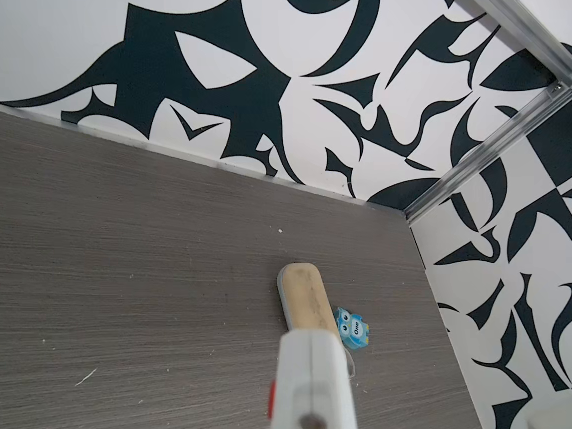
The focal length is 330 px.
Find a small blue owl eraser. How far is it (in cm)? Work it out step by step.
Position in the image: (351, 328)
Endpoints: (350, 313), (357, 348)
Apparent size = sqrt((357 - 350)**2 + (348 - 313)**2) = 36 px
Actual size ~ 5.8 cm
Distance from the camera = focal length * actual size / apparent size = 330 * 5.8 / 36 = 53.2 cm
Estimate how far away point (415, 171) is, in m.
0.800
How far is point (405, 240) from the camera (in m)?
0.831
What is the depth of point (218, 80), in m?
0.512
